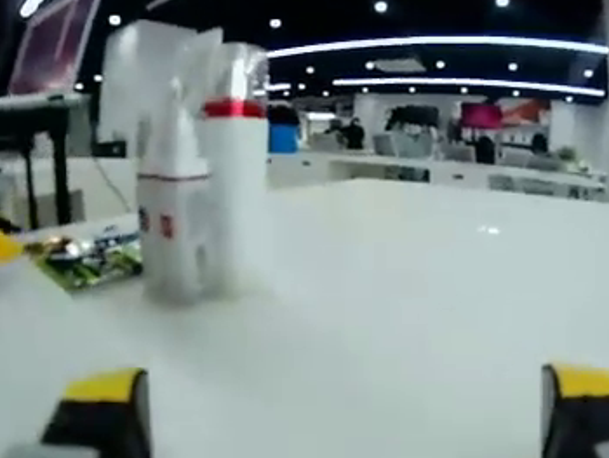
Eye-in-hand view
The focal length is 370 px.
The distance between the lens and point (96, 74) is 428.2cm.
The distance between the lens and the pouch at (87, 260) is 29.4cm.
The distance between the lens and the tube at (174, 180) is 20.9cm.
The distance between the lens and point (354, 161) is 275.5cm.
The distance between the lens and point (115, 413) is 8.1cm.
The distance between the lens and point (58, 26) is 51.2cm.
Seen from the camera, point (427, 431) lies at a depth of 12.8cm.
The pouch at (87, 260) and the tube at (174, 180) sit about 16.1cm from each other.
